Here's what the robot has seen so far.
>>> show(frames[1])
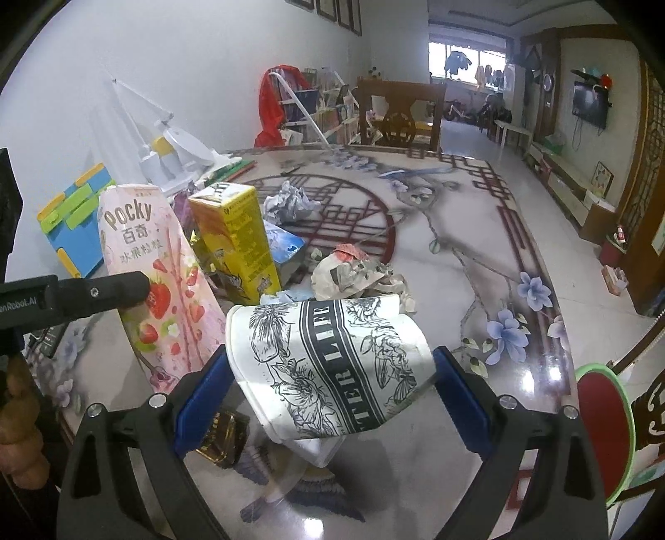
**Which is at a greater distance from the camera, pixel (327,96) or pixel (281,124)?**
pixel (327,96)

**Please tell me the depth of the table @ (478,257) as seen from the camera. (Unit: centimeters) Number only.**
30.0

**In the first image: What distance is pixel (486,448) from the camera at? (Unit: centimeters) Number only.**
5.5

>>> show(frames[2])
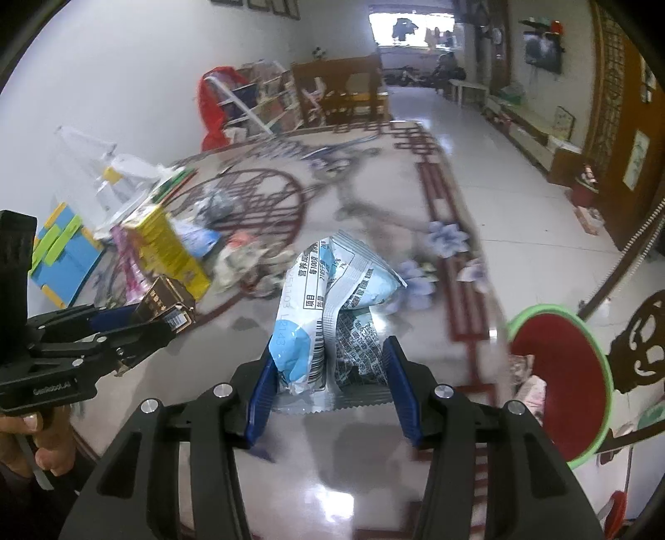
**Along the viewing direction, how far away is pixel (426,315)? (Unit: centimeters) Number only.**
23.9

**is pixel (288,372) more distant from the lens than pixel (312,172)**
No.

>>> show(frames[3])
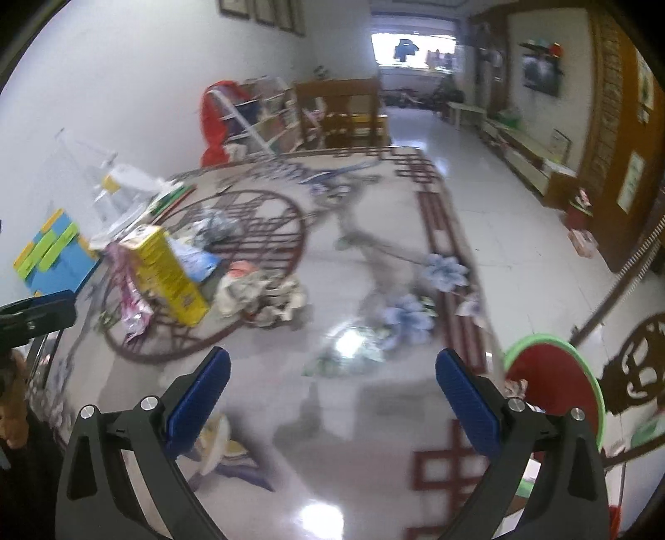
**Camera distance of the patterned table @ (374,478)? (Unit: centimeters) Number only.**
16.1

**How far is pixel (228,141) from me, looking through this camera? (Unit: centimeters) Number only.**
101.1

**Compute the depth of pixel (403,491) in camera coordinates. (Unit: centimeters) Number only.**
14.8

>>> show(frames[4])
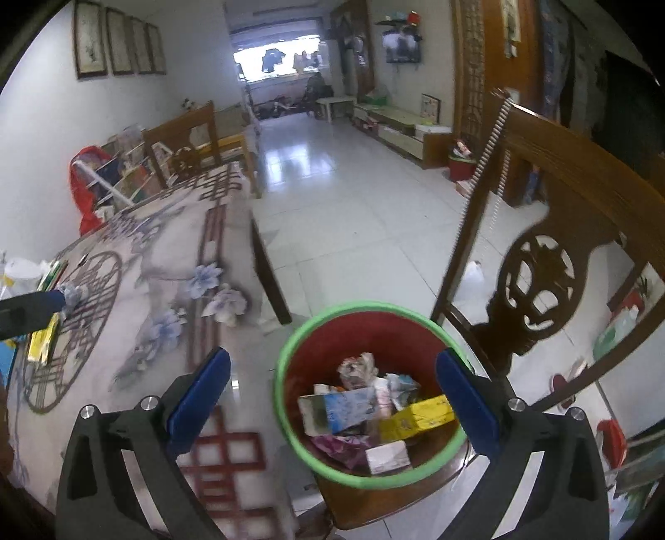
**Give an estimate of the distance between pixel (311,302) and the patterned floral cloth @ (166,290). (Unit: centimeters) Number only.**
93.4

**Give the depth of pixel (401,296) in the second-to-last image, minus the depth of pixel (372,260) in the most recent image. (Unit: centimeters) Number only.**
-110.8

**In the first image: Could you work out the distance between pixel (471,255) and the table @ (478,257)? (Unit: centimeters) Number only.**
1.1

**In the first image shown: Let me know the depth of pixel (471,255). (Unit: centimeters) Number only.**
30.3

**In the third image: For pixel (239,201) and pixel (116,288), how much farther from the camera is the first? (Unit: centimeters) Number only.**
14.1

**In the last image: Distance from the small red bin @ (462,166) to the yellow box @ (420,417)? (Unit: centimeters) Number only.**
214.4

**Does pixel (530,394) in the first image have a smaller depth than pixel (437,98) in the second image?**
Yes.

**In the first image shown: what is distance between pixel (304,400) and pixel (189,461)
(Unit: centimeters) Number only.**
16.8

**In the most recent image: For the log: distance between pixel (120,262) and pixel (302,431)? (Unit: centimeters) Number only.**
48.1

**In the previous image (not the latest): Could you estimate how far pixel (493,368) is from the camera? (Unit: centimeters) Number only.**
20.9

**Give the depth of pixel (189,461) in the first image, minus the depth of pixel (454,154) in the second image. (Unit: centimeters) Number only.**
-181.5

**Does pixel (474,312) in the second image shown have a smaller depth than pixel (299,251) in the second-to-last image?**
Yes.

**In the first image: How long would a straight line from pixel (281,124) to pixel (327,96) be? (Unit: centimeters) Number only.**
45.6

